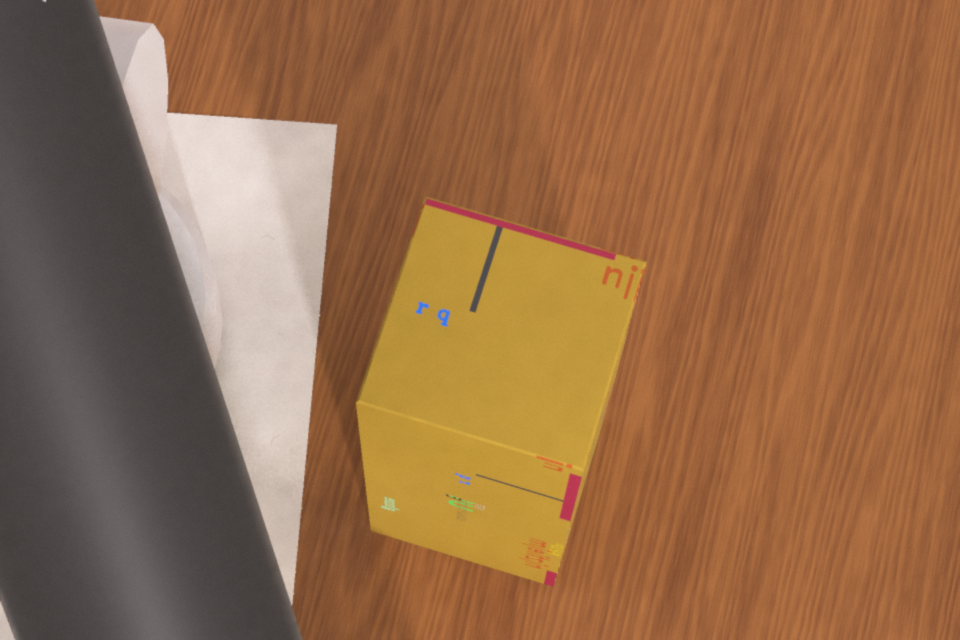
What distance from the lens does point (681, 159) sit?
95.8cm

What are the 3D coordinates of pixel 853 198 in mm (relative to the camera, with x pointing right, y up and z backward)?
(155, 51, -955)

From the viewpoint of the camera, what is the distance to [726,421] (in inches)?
36.38

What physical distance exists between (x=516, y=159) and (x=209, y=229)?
130 mm

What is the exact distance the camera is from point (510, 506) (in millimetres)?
797

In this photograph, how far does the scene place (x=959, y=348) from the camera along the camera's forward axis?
936 millimetres

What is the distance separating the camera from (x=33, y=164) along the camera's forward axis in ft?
1.944

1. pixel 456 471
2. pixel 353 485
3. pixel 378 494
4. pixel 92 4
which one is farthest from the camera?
pixel 353 485

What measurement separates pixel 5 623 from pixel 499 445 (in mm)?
266

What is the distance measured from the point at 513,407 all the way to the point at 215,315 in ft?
0.686

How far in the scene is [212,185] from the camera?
37.40 inches

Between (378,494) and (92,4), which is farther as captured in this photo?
(378,494)

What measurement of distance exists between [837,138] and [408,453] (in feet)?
0.939

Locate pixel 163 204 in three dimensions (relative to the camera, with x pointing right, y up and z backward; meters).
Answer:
(-0.125, 0.046, -0.910)

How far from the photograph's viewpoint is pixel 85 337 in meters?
0.610

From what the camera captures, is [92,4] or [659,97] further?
[659,97]

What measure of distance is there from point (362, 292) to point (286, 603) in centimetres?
27.1

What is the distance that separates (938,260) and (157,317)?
1.393 ft

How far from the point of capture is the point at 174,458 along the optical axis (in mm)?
633

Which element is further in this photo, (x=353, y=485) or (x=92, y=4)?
(x=353, y=485)

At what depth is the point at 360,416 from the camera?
74.3 centimetres

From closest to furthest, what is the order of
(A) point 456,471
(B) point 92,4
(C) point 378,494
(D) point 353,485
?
1. (B) point 92,4
2. (A) point 456,471
3. (C) point 378,494
4. (D) point 353,485

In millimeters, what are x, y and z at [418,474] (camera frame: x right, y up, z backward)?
(-21, -53, -794)
